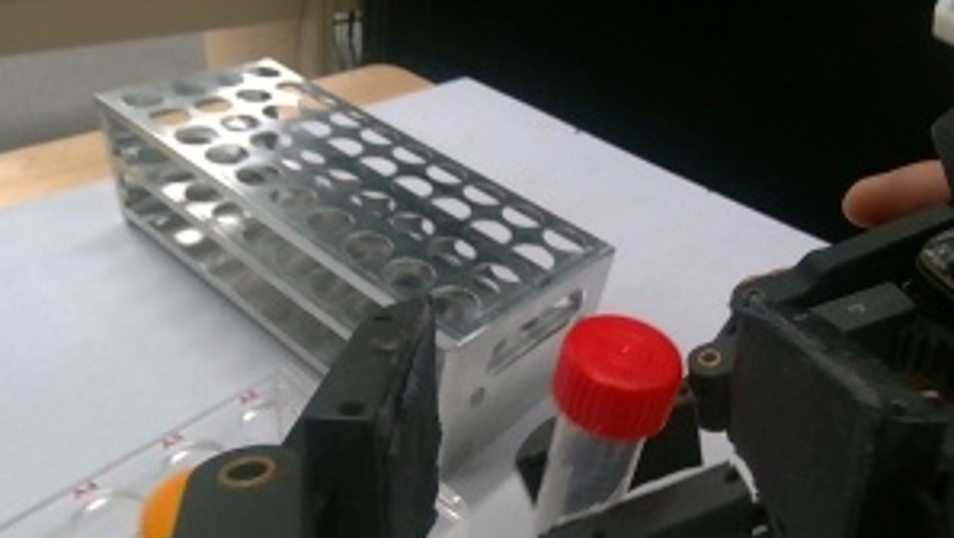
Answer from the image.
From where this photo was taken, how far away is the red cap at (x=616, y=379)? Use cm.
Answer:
It's 11.1 cm away.
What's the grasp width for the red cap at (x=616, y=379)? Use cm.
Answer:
Approximately 1.9 cm.
